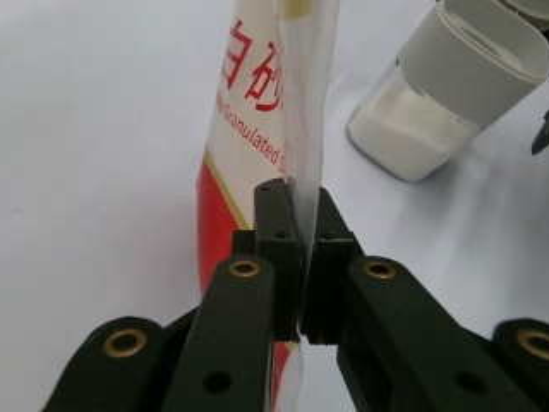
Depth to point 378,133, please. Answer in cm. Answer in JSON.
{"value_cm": 26.5}
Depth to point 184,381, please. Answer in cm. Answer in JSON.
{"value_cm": 4.9}
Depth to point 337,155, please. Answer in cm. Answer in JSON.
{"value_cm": 27.5}
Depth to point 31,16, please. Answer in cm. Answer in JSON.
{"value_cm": 23.6}
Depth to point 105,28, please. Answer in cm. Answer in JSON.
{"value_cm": 25.5}
